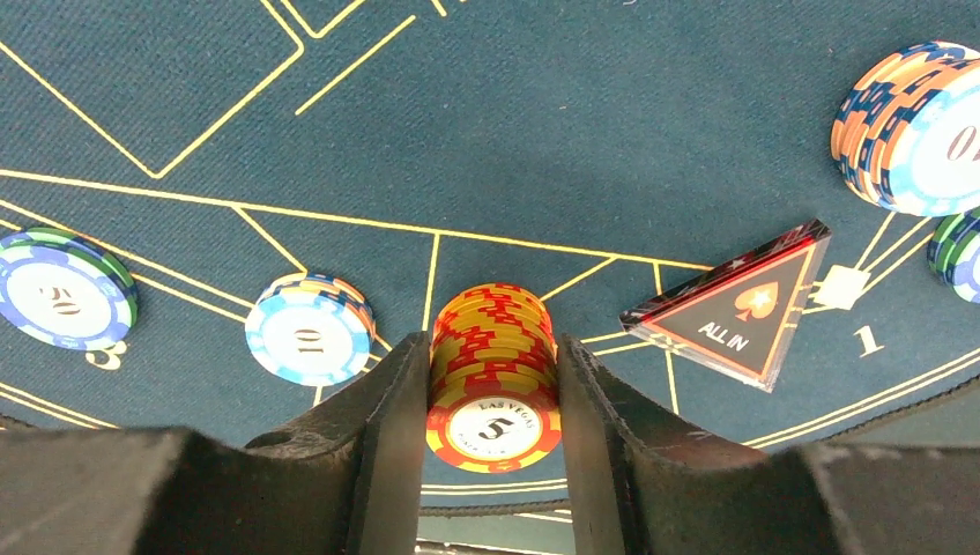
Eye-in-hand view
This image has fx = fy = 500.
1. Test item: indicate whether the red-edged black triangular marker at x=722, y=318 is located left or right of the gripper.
right
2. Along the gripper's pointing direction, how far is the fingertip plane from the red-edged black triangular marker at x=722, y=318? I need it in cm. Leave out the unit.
2.6
